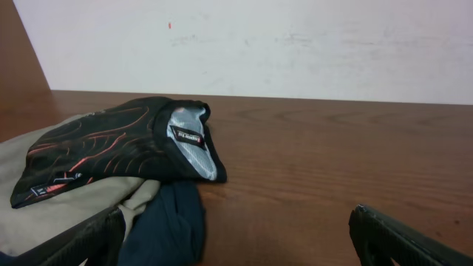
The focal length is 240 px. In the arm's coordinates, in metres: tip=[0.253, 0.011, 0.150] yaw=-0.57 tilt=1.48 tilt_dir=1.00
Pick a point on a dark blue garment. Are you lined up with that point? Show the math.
Dark blue garment: pixel (165, 240)
Going straight down, the gripper lands: below the image
Gap right in the image: about -0.065 m
Gap up in the image: about 0.077 m
Image right, in the arm's axes = (cos(yaw), sin(yaw)) = (cos(-0.57), sin(-0.57)) = (0.842, -0.540)
Image up, in the arm's axes = (-sin(yaw), cos(yaw)) = (0.540, 0.842)
Move = gap right * image right + gap up * image up = -0.065 * (0.842, -0.540) + 0.077 * (0.540, 0.842) = (-0.013, 0.100) m
Goal = tip + move = (0.253, 0.011) + (-0.013, 0.100) = (0.240, 0.111) m
Distance to move = sqrt((-0.013)^2 + 0.100^2) = 0.101 m
Lined up (within 0.02 m)? 0.101 >= 0.02, so no
